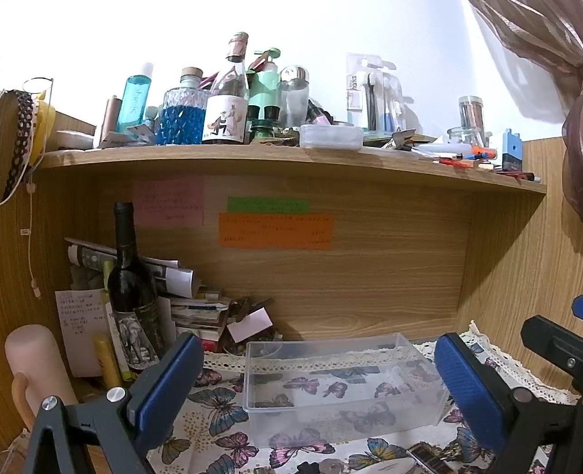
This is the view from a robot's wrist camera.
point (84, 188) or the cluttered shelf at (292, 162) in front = The cluttered shelf at (292, 162)
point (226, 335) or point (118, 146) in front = Point (118, 146)
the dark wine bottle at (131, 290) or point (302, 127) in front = Point (302, 127)
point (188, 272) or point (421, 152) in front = Point (421, 152)
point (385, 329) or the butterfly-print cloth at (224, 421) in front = The butterfly-print cloth at (224, 421)
